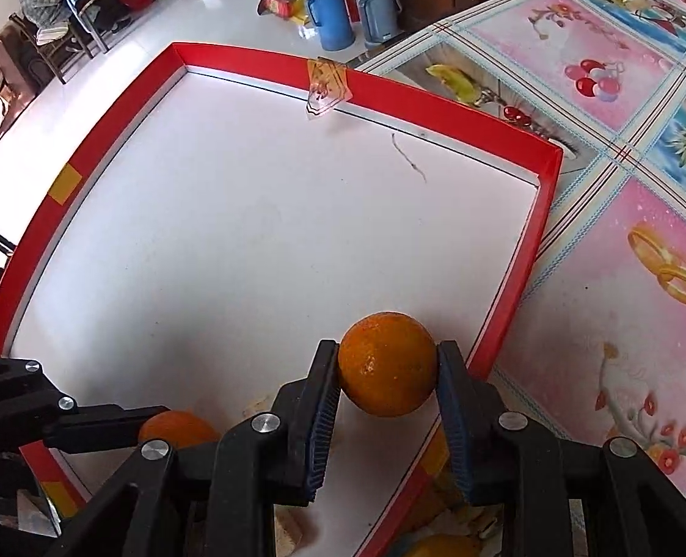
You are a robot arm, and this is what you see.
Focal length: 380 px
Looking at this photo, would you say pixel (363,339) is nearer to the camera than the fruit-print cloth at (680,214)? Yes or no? Yes
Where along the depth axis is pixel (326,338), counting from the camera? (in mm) 149 mm
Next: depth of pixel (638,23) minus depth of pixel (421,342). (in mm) 85 mm
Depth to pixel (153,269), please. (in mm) 178 mm
